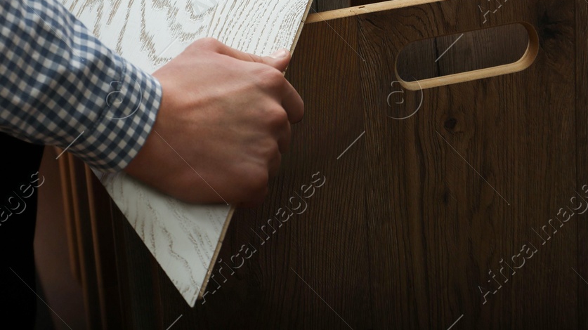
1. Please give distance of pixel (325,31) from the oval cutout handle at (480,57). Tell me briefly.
Looks like 16.4cm.
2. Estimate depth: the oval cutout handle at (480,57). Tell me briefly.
Around 105.8cm.
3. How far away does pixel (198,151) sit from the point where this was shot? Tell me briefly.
I'd say 85.1cm.
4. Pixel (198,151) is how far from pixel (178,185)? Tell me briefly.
Around 2.5cm.
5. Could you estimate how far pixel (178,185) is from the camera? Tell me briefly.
It's 85.6cm away.
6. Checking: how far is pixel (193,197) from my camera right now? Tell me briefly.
Somewhere near 85.8cm.
